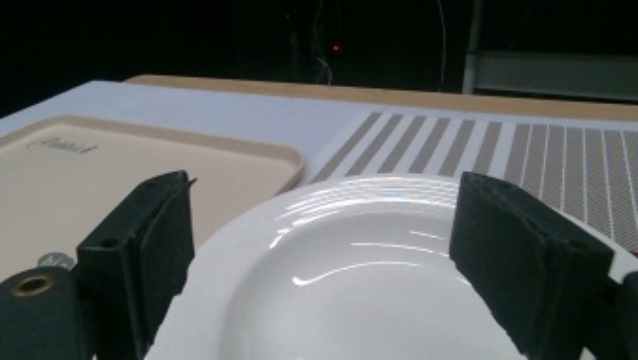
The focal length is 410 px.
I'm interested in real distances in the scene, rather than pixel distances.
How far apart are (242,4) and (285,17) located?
0.842ft

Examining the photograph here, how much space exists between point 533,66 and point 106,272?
5.626ft

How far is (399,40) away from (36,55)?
1.31 m

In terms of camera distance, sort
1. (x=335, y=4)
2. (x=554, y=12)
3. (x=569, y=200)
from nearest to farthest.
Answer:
(x=569, y=200) < (x=554, y=12) < (x=335, y=4)

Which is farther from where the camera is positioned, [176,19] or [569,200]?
[176,19]

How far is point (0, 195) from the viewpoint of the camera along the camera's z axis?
0.36 m

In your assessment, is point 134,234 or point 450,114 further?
point 450,114

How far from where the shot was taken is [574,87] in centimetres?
149.1

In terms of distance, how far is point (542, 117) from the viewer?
385mm

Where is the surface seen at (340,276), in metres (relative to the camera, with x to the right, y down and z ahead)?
(0.011, 0.053, 0.224)

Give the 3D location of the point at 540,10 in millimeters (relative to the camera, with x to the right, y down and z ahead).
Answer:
(745, -573, 1444)

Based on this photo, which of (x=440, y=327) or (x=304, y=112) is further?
(x=304, y=112)

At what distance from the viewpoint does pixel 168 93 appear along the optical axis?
570 mm

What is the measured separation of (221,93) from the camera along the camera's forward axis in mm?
546

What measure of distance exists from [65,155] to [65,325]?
43.0cm

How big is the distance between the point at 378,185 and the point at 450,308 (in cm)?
7.9

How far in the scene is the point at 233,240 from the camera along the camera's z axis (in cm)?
22.0

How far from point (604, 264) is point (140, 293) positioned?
0.08 meters

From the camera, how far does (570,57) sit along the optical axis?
1.46 metres

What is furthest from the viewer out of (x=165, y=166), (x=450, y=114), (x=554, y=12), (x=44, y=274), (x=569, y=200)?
(x=554, y=12)

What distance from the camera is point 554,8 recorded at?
142.6cm

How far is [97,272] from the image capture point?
6.5cm

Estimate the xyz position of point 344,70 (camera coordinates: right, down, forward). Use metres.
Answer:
(0.116, -0.514, 1.953)
